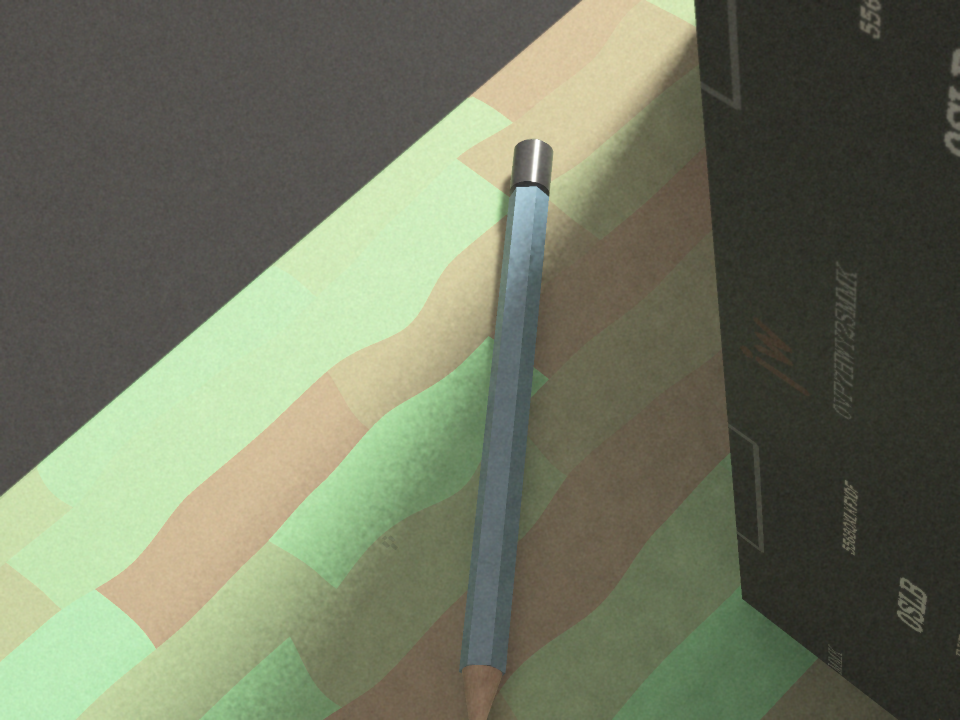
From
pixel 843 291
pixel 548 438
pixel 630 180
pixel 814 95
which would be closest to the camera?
pixel 814 95

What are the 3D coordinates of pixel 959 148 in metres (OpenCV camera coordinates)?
(0.043, -0.019, 0.157)

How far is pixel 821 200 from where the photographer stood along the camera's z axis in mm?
182

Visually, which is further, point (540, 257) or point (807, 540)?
point (540, 257)

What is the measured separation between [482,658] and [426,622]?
0.055 feet

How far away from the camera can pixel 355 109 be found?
130.7 centimetres

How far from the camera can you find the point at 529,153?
1.118 ft

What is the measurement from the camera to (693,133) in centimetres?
34.7

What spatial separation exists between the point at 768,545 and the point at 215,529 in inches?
4.13

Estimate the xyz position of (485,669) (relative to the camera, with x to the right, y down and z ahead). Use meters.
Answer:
(0.001, 0.051, 0.286)

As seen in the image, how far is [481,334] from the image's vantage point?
33.0cm

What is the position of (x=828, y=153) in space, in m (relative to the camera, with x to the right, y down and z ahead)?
(0.035, -0.021, 0.174)

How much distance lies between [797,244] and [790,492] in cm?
6.1

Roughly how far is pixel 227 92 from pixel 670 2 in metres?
1.01

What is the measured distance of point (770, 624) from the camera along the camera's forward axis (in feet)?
0.95

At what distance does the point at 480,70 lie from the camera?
1.31 meters

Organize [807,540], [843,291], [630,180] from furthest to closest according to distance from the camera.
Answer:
[630,180] > [807,540] > [843,291]

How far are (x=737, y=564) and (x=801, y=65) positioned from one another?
14.5cm

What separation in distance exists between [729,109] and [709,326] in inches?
5.62

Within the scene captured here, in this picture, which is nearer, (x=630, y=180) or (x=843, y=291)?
(x=843, y=291)

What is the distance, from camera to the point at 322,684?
0.30 meters

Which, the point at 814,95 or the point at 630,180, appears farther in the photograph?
the point at 630,180

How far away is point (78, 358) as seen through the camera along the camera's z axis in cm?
122.6
